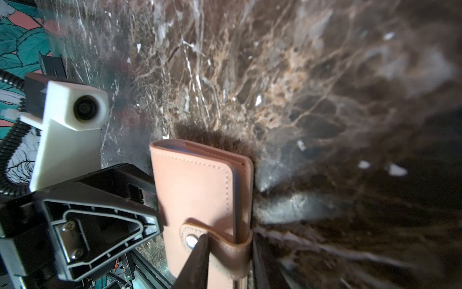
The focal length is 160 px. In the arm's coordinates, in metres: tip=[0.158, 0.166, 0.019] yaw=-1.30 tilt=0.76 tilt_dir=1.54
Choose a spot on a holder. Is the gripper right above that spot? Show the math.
Holder: at (195, 187)
Going straight down, the gripper lands at: (229, 241)
Offset right in the image ≈ -0.018 m
Offset up in the image ≈ 0.030 m
Image right, in the arm's axes = (cos(yaw), sin(yaw)) = (cos(-1.30), sin(-1.30)) = (0.267, -0.964)
Image up, in the arm's axes = (-sin(yaw), cos(yaw)) = (0.964, 0.267)
Move = offset right × image right + offset up × image up = -0.018 × (0.267, -0.964) + 0.030 × (0.964, 0.267) = (0.024, 0.025) m
Goal = tip + move = (0.158, 0.166) + (0.024, 0.025) = (0.182, 0.191) m
Length of the move = √(0.024² + 0.025²) = 0.035 m
Lined up (within 0.02 m)? 0.035 ≥ 0.02, so no
